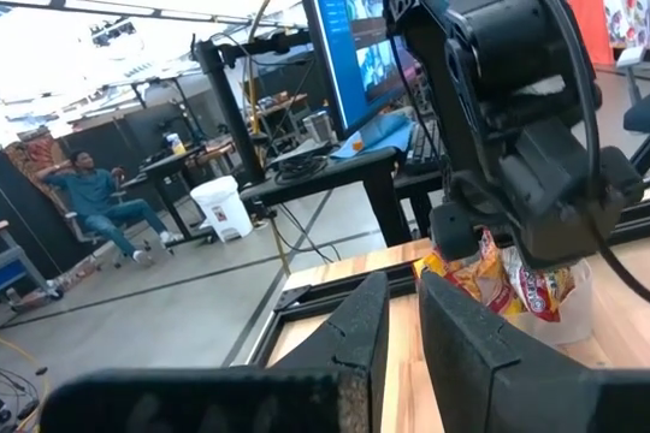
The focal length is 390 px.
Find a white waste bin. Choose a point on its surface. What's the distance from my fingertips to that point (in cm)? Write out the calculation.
Where the fingertips would meet: at (404, 288), depth: about 11.0 cm
White waste bin: at (216, 194), depth: about 379.8 cm
Forward = object depth - fingertip depth = 379.8 - 11.0 = 368.8 cm
Right of the fingertips: about -149.2 cm
Down from the fingertips: about -27.3 cm
Total distance = sqrt(forward^2 + right^2 + down^2) = sqrt(368.8^2 + (-149.2)^2 + (-27.3)^2) = 398.8 cm
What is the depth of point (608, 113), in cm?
332.9
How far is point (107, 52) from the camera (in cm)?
465.0
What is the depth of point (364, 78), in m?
0.92
